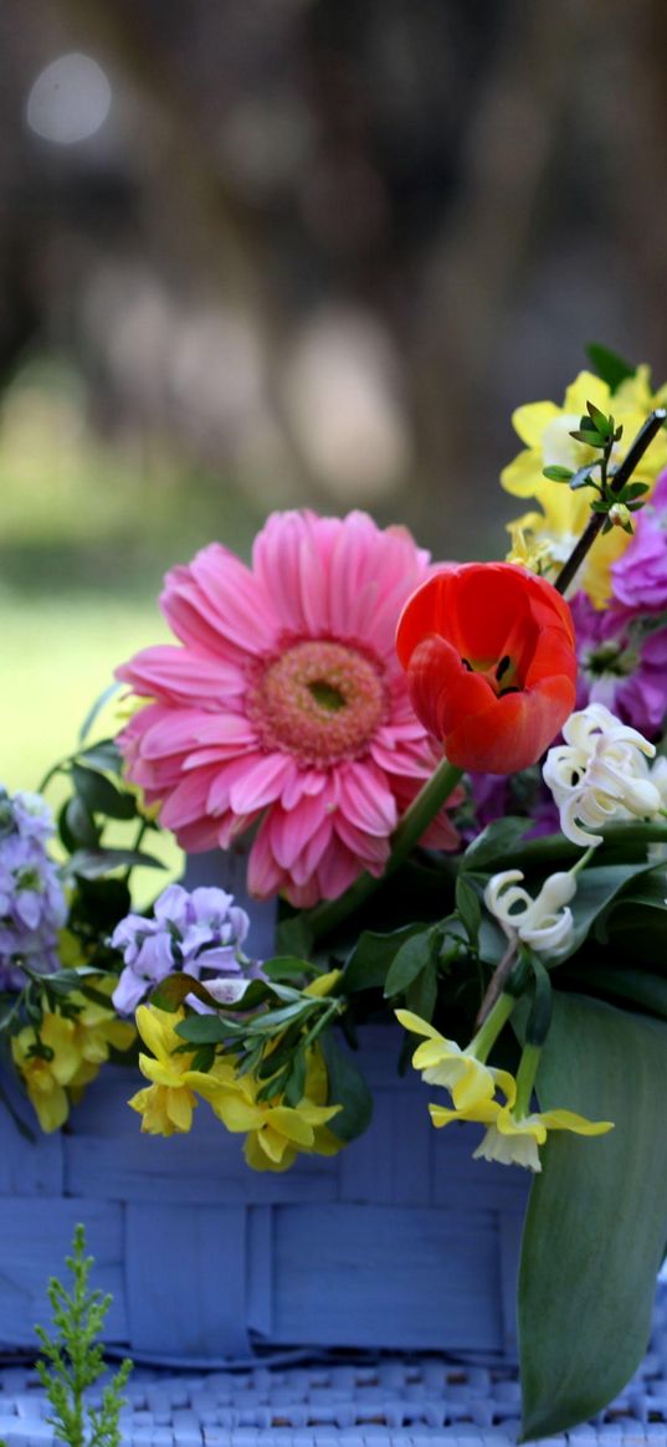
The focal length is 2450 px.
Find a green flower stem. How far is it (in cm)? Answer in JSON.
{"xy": [398, 848], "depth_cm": 69.2}
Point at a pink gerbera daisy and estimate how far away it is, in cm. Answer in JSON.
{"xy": [286, 703], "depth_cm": 71.7}
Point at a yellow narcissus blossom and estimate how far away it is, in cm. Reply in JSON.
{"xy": [517, 1130], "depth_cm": 59.1}
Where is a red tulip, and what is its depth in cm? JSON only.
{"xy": [490, 663], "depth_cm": 63.2}
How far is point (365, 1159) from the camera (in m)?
0.678
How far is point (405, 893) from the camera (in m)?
0.726
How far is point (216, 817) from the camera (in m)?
0.704
